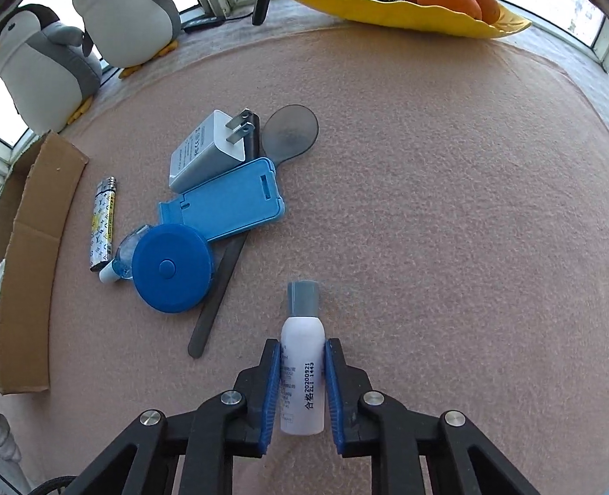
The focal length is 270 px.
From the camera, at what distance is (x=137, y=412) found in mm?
125

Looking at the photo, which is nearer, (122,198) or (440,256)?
(440,256)

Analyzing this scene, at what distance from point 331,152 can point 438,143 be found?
71 millimetres

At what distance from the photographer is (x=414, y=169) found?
146 millimetres

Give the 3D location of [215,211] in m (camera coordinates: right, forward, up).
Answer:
(-0.049, 0.143, 0.021)

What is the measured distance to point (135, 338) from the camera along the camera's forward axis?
0.461 feet

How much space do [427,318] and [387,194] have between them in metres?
0.07

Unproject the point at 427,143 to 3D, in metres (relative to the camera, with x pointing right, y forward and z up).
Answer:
(0.078, 0.151, 0.069)

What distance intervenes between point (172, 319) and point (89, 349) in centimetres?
9.2

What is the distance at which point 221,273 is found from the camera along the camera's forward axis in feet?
0.46

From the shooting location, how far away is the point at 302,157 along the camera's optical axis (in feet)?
0.52

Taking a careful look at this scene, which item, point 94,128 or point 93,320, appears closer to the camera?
point 93,320

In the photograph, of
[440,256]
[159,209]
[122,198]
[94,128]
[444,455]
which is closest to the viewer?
[444,455]

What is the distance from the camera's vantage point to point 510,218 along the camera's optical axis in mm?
127

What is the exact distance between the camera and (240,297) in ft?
0.45

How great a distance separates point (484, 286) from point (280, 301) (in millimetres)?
110

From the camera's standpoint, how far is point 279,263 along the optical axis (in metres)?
0.14

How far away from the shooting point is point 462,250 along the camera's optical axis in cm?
12.7

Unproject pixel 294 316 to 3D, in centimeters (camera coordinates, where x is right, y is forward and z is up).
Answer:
(-0.5, 11.8, -3.1)

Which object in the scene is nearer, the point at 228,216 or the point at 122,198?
the point at 228,216

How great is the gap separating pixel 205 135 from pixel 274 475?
0.621ft

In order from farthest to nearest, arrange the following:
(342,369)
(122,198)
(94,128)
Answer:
(94,128), (122,198), (342,369)

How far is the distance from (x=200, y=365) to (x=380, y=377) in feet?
0.31
